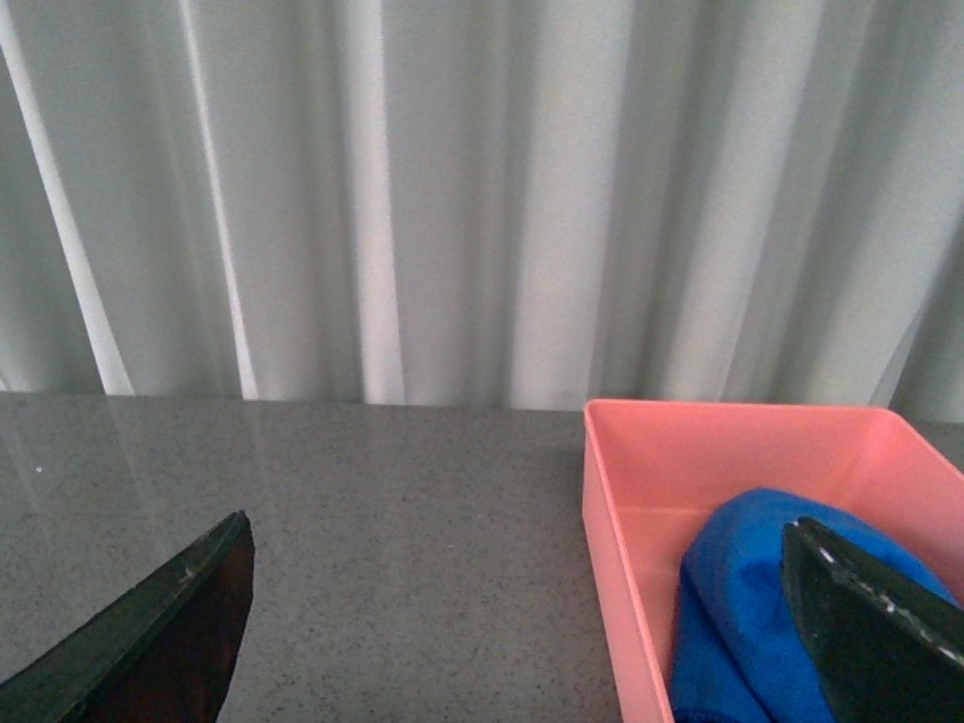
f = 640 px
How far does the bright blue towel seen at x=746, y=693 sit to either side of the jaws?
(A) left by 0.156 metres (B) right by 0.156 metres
(B) right by 0.156 metres
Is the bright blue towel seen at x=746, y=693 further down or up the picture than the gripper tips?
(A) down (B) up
(A) down
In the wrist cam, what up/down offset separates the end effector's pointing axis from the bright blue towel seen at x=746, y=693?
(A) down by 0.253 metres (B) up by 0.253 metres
(A) down by 0.253 metres
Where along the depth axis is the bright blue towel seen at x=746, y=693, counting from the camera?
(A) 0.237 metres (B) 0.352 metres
(B) 0.352 metres
